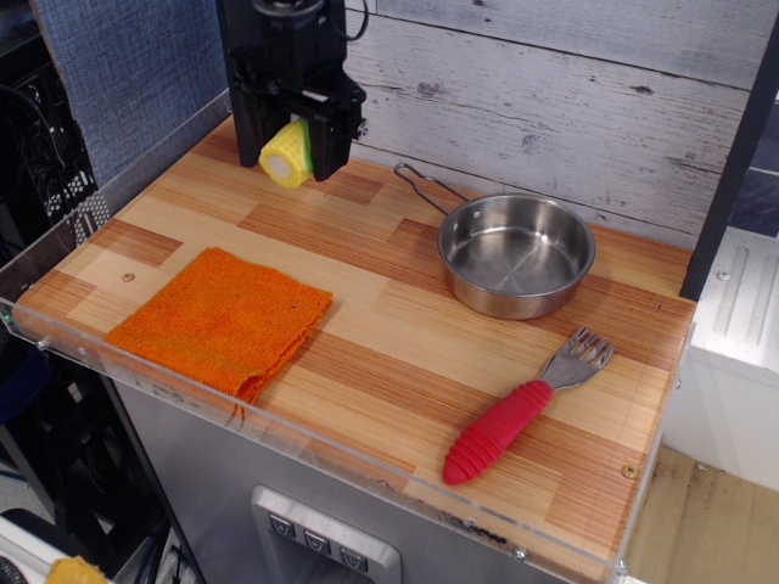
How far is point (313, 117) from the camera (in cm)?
44.3
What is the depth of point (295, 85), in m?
0.44
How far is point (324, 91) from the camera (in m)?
0.43
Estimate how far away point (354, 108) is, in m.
0.43
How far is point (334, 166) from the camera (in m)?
0.48
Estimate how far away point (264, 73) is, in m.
0.47
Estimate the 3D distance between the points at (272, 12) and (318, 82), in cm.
5.0
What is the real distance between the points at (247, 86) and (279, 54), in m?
0.04
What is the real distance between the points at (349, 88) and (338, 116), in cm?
1.9
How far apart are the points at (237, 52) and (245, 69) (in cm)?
1.6
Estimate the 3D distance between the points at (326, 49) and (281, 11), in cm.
4.5
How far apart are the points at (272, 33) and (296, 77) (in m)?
0.03
